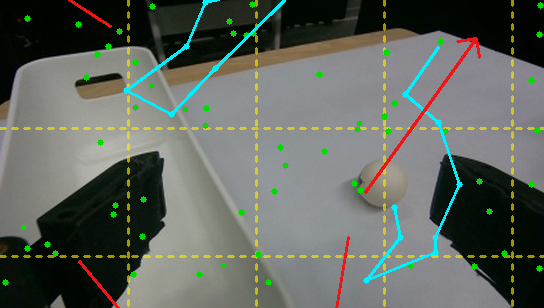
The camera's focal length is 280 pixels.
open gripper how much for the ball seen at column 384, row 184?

~40 mm.

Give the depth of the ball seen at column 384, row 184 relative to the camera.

~226 mm.

